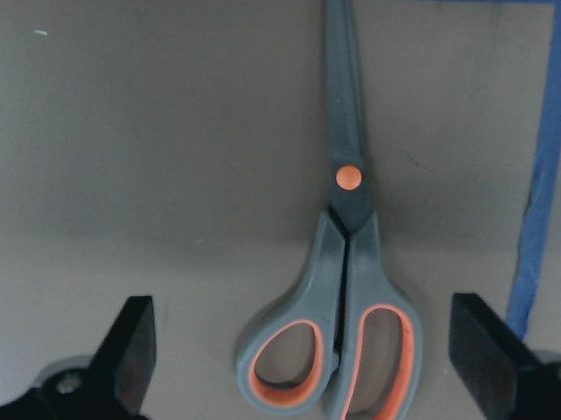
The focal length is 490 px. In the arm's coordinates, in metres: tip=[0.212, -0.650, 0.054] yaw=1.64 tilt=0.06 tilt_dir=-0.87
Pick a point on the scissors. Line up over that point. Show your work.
Scissors: pixel (344, 288)
Spot straight below the gripper: (296, 293)
Error right in the picture ≈ 0.020 m
Error up in the picture ≈ 0.001 m
Picture right, in the arm's axes = (cos(yaw), sin(yaw)) = (cos(1.64), sin(1.64)) = (-0.069, 0.998)
Picture up, in the arm's axes = (-sin(yaw), cos(yaw)) = (-0.998, -0.069)
Move = error right × picture right + error up × picture up = 0.020 × (-0.069, 0.998) + 0.001 × (-0.998, -0.069) = (-0.002, 0.020) m
New position = tip + move = (0.212, -0.650) + (-0.002, 0.020) = (0.210, -0.630) m
Distance to move = √((-0.002)² + 0.020²) = 0.02010 m
Lined up before moving (within 0.02 m)? 0.02010 ≥ 0.02, so no
